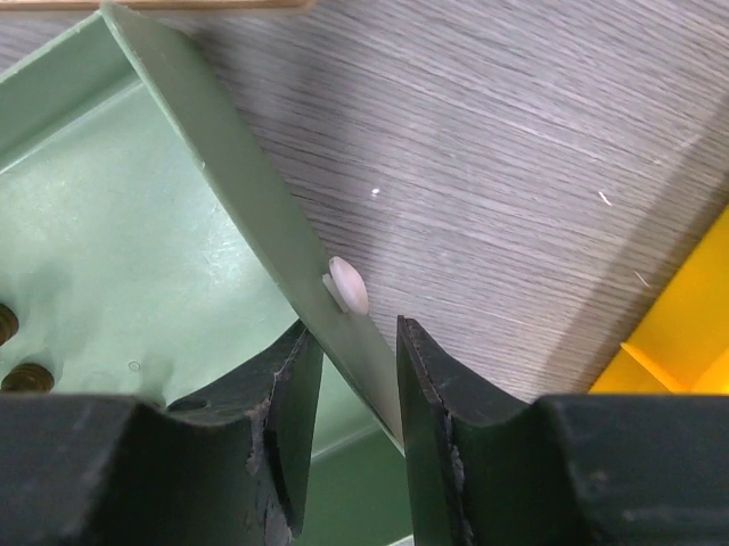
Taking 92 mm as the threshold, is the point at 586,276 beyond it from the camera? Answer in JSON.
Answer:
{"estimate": true}
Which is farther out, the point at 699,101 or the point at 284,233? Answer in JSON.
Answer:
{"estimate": "point at 699,101"}
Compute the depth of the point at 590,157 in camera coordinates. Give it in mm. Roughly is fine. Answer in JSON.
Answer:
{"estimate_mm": 175}
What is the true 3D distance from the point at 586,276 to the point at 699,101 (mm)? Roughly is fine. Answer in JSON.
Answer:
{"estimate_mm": 80}
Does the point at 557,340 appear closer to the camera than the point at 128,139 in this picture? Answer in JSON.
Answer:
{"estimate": false}
